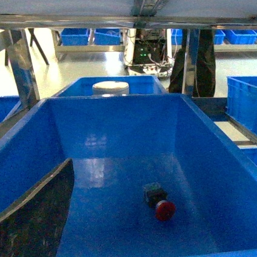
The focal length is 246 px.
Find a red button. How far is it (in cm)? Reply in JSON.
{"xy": [163, 210], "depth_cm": 42.9}
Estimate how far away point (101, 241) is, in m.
0.41
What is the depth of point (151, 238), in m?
0.41
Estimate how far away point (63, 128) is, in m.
0.61
